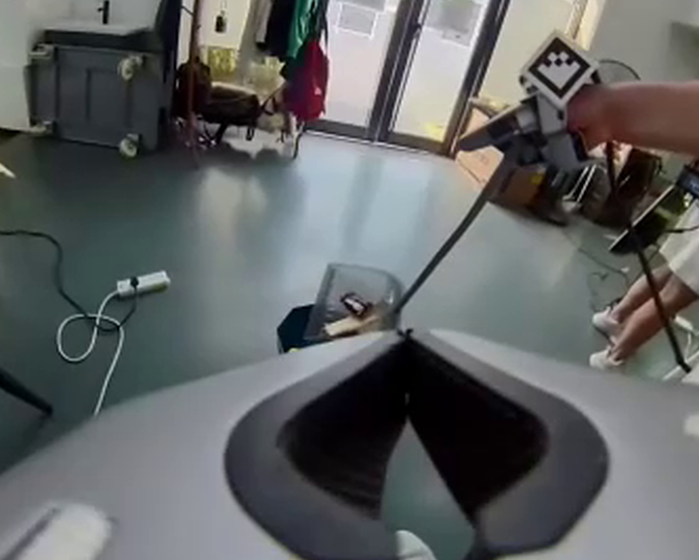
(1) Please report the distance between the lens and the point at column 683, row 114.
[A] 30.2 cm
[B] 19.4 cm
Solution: B
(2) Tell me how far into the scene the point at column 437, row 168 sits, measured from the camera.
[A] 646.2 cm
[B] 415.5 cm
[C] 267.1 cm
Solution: C
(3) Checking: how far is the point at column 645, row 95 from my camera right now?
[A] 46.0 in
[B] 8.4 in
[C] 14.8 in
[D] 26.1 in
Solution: B
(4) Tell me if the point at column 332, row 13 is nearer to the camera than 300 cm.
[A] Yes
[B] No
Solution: A
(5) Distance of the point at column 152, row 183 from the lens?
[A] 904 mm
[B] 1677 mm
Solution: B
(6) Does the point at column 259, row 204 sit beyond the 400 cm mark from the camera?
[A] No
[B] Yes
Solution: A
